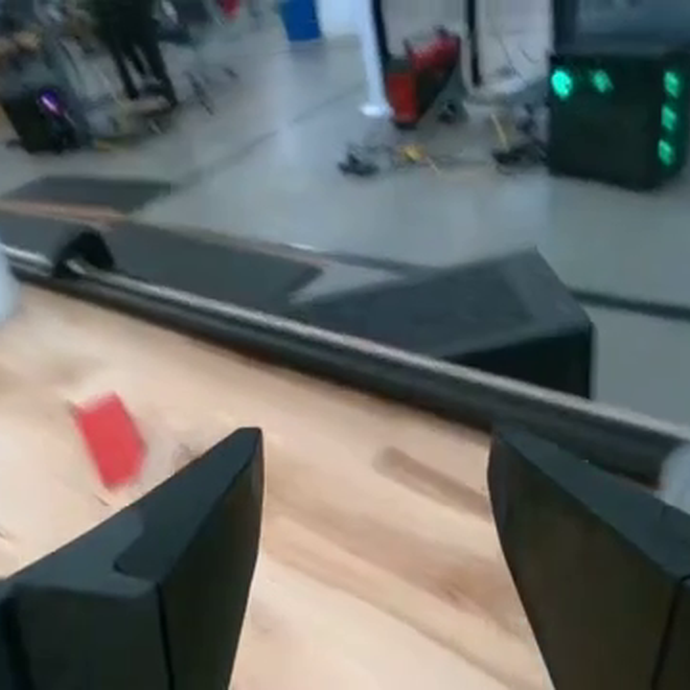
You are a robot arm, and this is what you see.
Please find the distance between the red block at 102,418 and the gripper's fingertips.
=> I'd put it at 0.323 m.
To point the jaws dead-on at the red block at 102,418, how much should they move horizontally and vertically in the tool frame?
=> The gripper should go 0.150 m left and 0.124 m down.
